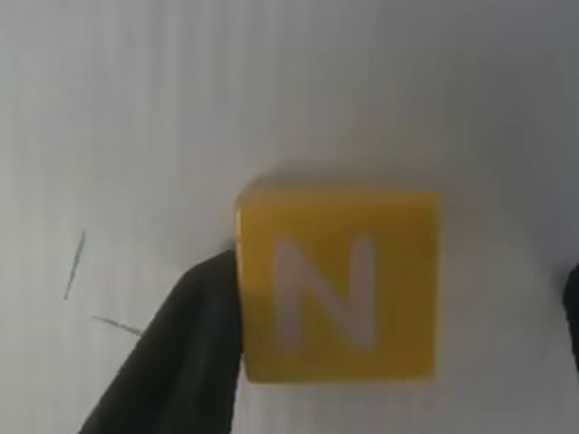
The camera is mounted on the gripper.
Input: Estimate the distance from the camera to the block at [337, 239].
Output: The photo places the block at [337, 239] at a depth of 0.115 meters.
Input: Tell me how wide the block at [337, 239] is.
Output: In reality, the block at [337, 239] is 0.031 meters wide.
